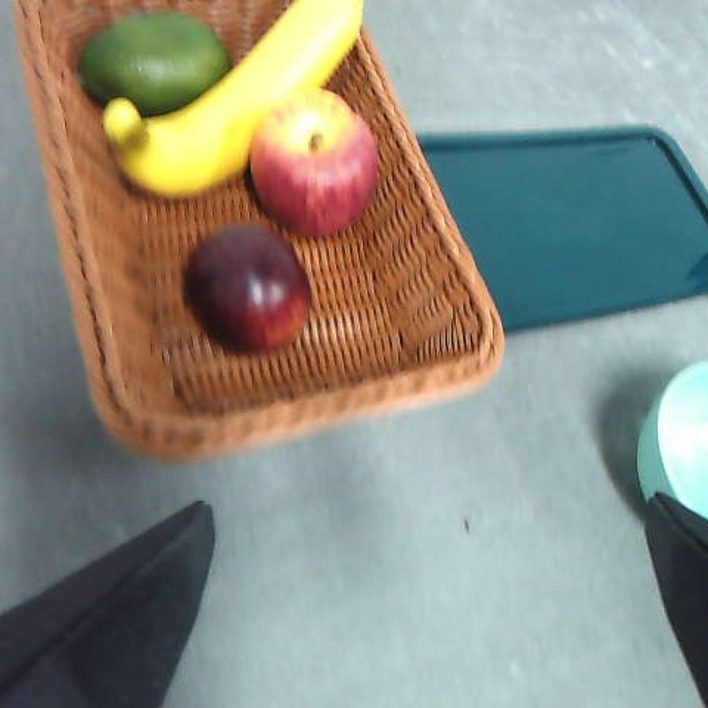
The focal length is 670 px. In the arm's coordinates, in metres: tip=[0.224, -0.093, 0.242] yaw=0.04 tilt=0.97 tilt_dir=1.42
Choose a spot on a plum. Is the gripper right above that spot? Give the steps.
Plum: at (251, 283)
Where the gripper would land: (301, 687)
Offset right in the image ≈ -0.049 m
Offset up in the image ≈ 0.158 m
Image right, in the arm's axes = (cos(yaw), sin(yaw)) = (cos(0.04), sin(0.04)) = (0.999, 0.040)
Image up, in the arm's axes = (-sin(yaw), cos(yaw)) = (-0.040, 0.999)
Move = offset right × image right + offset up × image up = -0.049 × (0.999, 0.040) + 0.158 × (-0.040, 0.999) = (-0.055, 0.156) m
Goal = tip + move = (0.224, -0.093) + (-0.055, 0.156) = (0.169, 0.063) m
Distance to move = √((-0.055)² + 0.156²) = 0.165 m
Lined up (within 0.02 m)? 0.165 ≥ 0.02, so no
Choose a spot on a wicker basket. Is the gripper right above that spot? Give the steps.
Wicker basket: at (438, 348)
Where the gripper would land: (301, 687)
Offset right in the image ≈ 0.053 m
Offset up in the image ≈ 0.163 m
Image right, in the arm's axes = (cos(yaw), sin(yaw)) = (cos(0.04), sin(0.04)) = (0.999, 0.040)
Image up, in the arm's axes = (-sin(yaw), cos(yaw)) = (-0.040, 0.999)
Move = offset right × image right + offset up × image up = 0.053 × (0.999, 0.040) + 0.163 × (-0.040, 0.999) = (0.046, 0.165) m
Goal = tip + move = (0.224, -0.093) + (0.046, 0.165) = (0.270, 0.072) m
Distance to move = √(0.046² + 0.165²) = 0.171 m
Lined up (within 0.02 m)? 0.171 ≥ 0.02, so no
